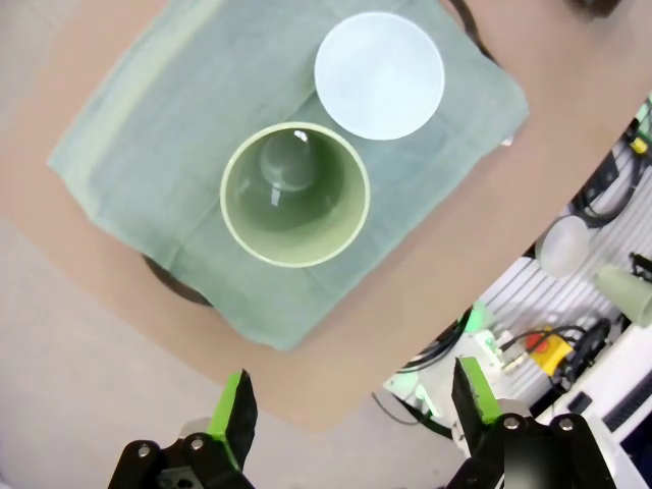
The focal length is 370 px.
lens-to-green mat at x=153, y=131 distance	32.6 cm.
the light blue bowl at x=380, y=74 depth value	28.8 cm.
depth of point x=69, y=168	33.5 cm.
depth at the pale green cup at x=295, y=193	36.9 cm.
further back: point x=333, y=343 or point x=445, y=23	Point x=333, y=343.
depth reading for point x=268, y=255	22.6 cm.
